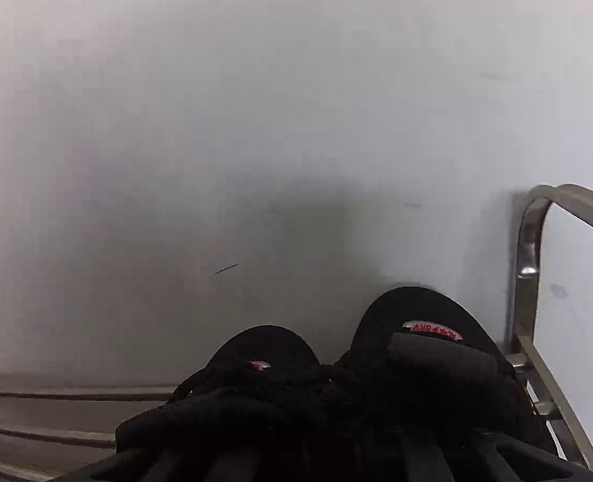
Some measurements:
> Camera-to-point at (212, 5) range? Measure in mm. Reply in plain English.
Approximately 228 millimetres.
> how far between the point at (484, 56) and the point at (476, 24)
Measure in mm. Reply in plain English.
They're about 23 millimetres apart.
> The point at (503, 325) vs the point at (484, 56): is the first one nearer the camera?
nope
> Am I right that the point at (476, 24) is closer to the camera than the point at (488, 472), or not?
nope
